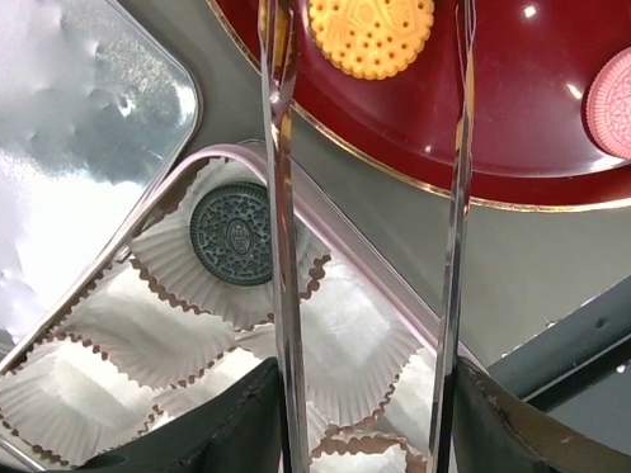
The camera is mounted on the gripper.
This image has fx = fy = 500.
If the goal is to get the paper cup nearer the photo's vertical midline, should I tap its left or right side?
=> left
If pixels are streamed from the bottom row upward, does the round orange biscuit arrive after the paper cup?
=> yes
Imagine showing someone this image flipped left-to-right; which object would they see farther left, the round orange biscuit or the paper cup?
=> the round orange biscuit
